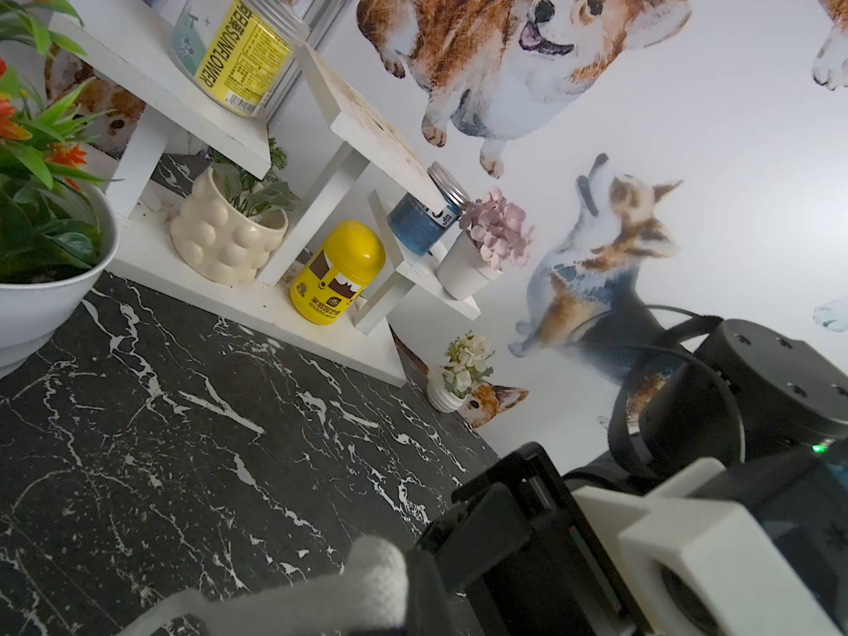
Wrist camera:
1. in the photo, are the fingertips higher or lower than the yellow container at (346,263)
Lower
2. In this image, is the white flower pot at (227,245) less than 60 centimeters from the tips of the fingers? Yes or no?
Yes
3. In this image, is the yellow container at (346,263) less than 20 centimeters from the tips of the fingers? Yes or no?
No
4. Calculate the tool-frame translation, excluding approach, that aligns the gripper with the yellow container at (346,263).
6.9 centimeters to the left and 5.7 centimeters down
